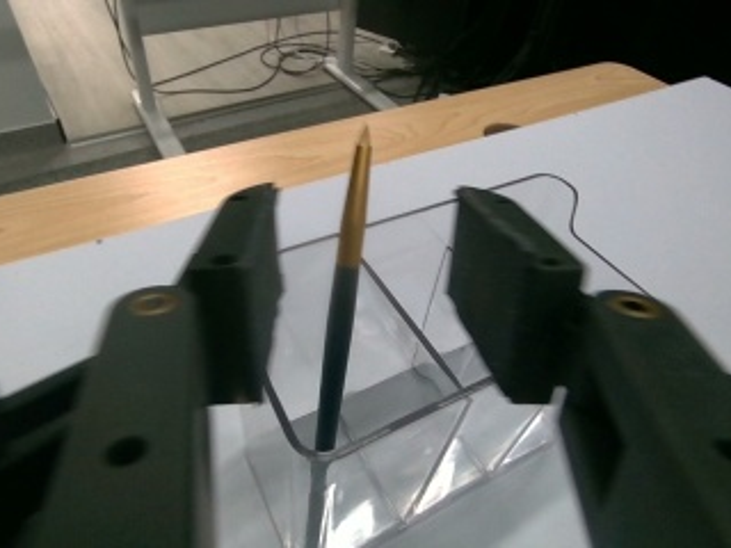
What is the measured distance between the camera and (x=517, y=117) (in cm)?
48.3

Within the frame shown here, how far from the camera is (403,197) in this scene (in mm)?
339

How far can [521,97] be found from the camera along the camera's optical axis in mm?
517

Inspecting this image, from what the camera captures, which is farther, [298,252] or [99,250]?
[99,250]

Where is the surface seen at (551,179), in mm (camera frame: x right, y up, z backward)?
(67, 34, -183)

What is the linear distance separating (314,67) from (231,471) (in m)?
2.11

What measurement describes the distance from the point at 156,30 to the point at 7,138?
0.55 m

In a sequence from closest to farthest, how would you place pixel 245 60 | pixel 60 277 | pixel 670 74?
1. pixel 60 277
2. pixel 670 74
3. pixel 245 60

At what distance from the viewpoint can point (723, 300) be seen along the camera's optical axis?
0.30 meters

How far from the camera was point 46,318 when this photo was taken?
236mm

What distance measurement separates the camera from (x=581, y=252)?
1.032 feet

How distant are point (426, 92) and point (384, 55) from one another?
1.257ft

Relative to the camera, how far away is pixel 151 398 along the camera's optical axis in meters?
0.06

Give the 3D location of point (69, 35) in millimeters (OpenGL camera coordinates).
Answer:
(-1292, 1043, -2079)

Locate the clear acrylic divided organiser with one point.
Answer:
(448, 450)

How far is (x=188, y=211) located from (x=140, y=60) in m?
1.43

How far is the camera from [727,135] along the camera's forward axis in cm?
44.6

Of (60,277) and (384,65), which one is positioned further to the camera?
(384,65)
